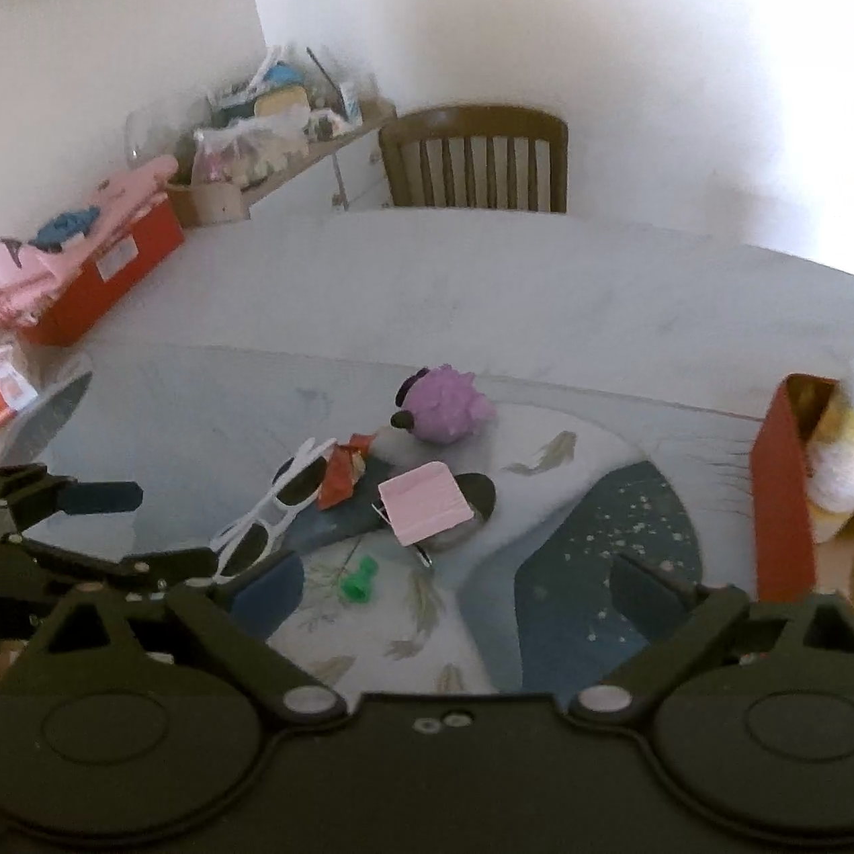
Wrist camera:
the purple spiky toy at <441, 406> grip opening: 50 mm
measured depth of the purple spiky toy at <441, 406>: 295 mm
